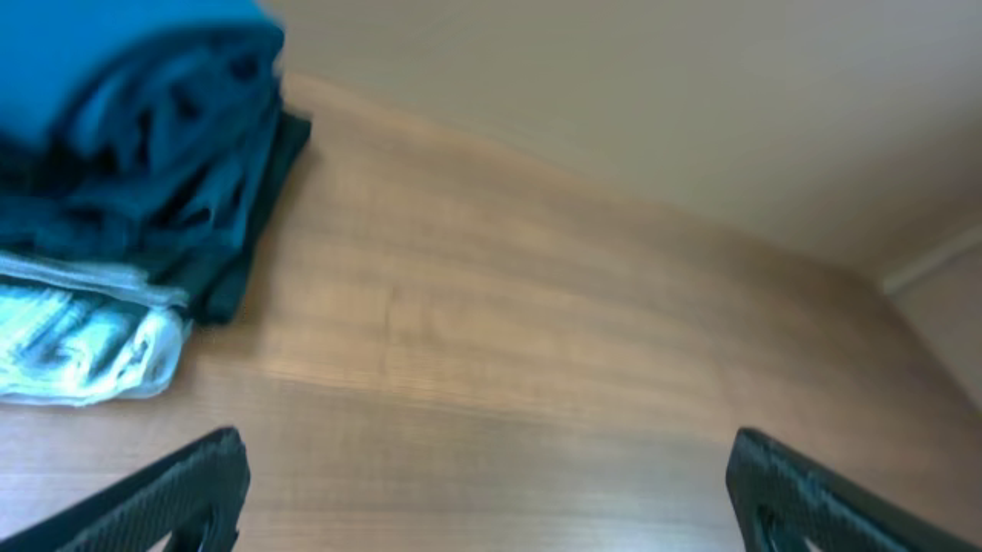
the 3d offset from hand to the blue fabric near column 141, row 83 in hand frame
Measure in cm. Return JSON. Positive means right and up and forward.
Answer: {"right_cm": -18.3, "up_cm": 5.0, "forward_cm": 20.5}
